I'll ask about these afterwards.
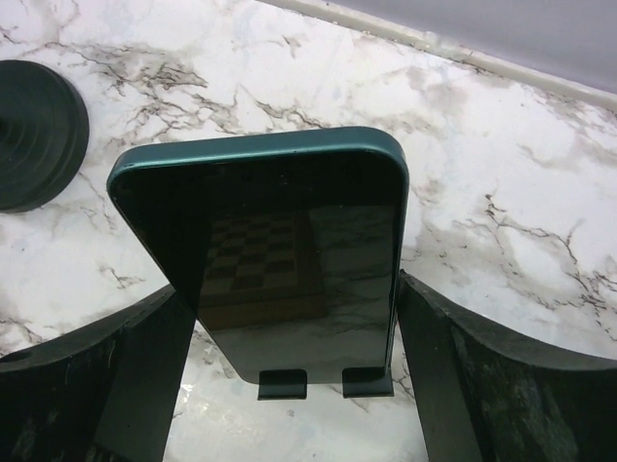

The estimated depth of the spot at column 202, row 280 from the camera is 5 inches.
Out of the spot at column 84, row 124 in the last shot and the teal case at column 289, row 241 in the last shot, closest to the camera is the teal case at column 289, row 241 in the last shot.
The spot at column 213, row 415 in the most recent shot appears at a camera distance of 10 inches.
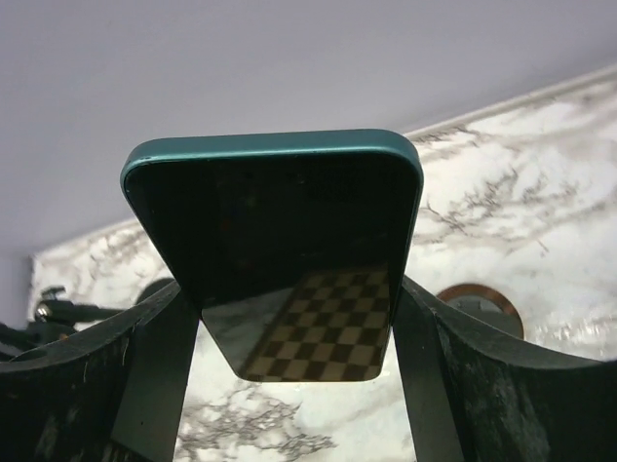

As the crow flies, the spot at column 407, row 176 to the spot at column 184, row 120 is 15 inches.
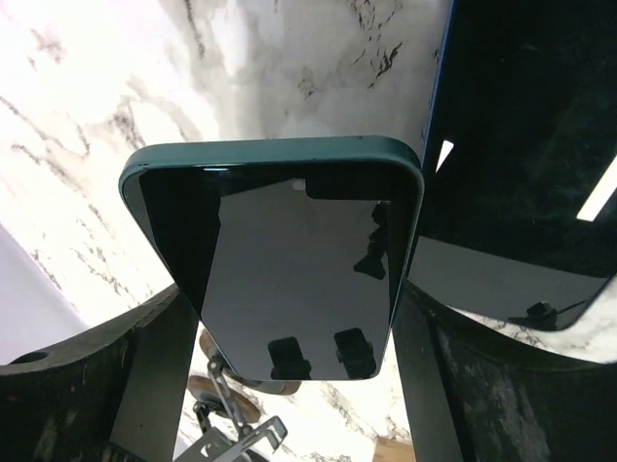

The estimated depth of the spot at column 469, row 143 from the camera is 5 inches.
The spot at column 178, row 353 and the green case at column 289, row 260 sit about 2 inches from each other.
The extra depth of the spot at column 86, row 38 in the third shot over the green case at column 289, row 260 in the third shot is 2 inches.
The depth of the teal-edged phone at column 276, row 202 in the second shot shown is 4 inches.
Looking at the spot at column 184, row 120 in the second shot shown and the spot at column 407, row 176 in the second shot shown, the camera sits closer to the spot at column 407, row 176 in the second shot shown.
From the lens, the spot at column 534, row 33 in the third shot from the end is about 9 inches away.
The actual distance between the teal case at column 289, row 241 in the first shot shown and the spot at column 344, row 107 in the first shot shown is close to 7 inches.
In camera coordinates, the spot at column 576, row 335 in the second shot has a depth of 14 inches.
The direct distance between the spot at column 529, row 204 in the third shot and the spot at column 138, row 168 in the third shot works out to 5 inches.
